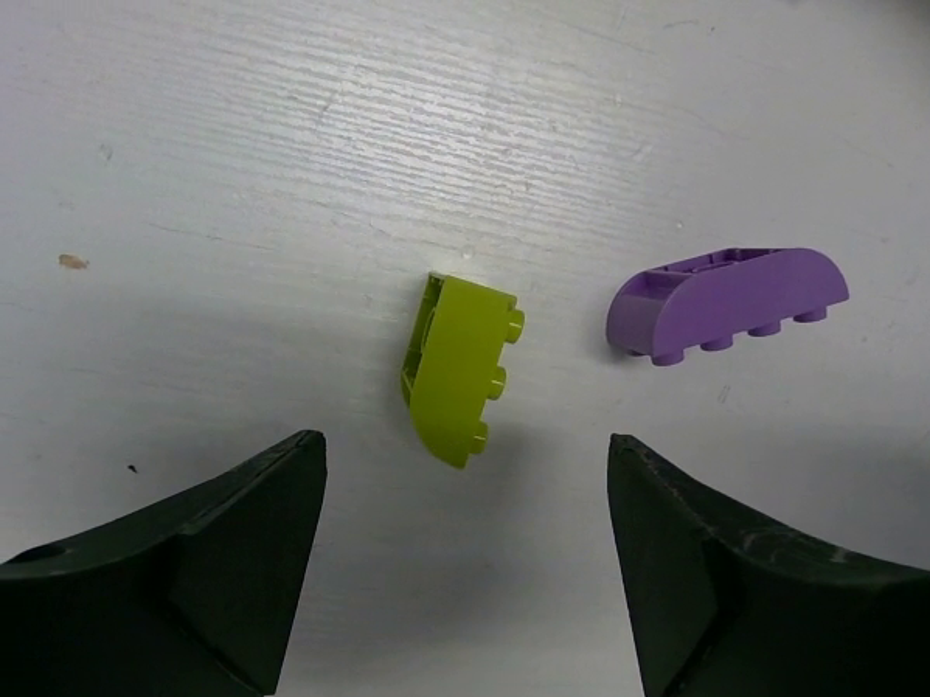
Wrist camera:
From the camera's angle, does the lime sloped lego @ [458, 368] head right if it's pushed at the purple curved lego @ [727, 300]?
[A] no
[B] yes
[B]

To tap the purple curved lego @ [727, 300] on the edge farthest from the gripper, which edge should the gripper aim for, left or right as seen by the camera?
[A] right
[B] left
[A]

